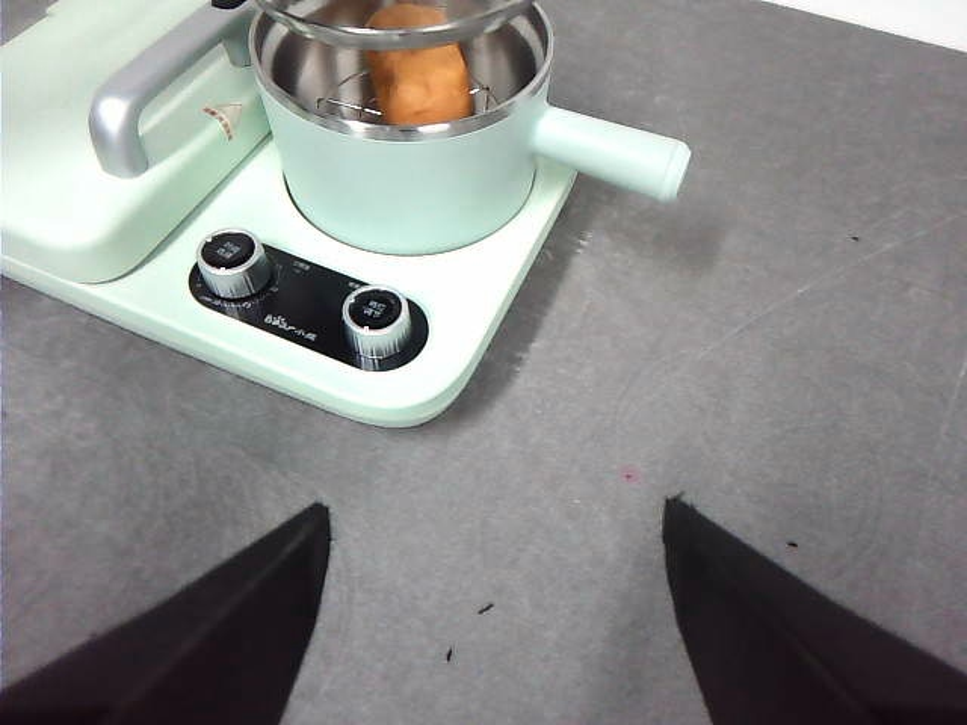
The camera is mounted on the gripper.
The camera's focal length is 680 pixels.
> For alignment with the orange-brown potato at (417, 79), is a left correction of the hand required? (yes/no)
yes
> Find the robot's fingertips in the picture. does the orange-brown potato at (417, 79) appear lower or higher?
In the picture, the orange-brown potato at (417, 79) appears higher than the robot's fingertips.
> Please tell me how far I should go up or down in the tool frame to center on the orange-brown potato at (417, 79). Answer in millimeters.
Move the gripper 80 mm up.
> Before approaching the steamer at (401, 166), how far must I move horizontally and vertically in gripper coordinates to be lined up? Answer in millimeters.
It's 46 mm to the left and 40 mm up.
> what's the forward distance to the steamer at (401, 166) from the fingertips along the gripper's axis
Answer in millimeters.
239 mm in the pointing direction.
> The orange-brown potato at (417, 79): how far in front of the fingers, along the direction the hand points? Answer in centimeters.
27.4 cm in the pointing direction.
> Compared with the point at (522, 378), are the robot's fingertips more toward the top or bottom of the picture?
The robot's fingertips are nearer the bottom of the picture than the point at (522, 378).
